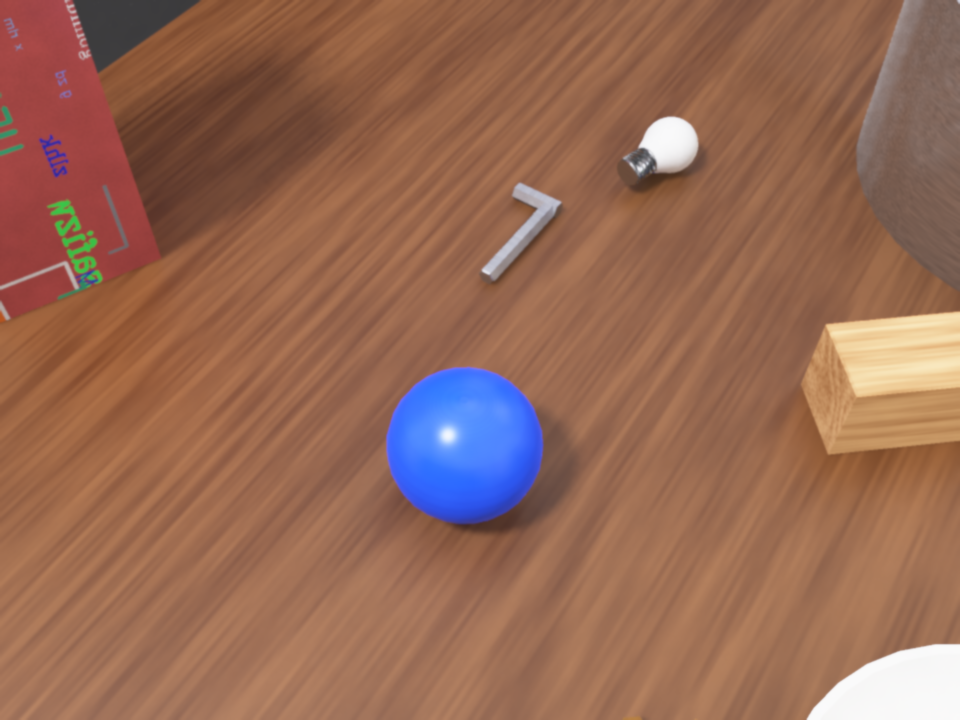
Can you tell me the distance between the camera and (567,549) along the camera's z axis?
0.387 meters

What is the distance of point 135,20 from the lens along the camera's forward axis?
39.87 inches

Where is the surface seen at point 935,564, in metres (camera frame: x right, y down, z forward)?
(0.168, 0.075, 0.383)

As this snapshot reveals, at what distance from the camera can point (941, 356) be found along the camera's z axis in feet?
1.285

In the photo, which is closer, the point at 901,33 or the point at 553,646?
the point at 553,646

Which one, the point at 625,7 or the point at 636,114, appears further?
the point at 625,7

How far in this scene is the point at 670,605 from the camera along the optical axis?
1.224 feet

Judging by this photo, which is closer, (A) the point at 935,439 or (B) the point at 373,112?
(A) the point at 935,439

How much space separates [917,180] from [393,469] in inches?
10.46

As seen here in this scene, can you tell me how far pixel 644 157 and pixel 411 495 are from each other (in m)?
0.215

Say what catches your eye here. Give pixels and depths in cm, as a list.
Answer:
- hex key (525, 232): 47.6 cm
- ball (464, 445): 35.2 cm

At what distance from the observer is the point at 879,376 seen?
1.265 feet

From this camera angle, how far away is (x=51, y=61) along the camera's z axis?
0.381 metres

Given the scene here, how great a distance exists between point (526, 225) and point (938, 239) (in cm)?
18.2

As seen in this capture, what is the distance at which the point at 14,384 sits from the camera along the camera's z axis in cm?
43.2

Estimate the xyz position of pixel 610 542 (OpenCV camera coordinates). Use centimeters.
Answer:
(4.9, 6.8, 38.8)

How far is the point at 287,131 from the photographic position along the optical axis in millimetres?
530

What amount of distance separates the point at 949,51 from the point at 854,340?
0.411ft
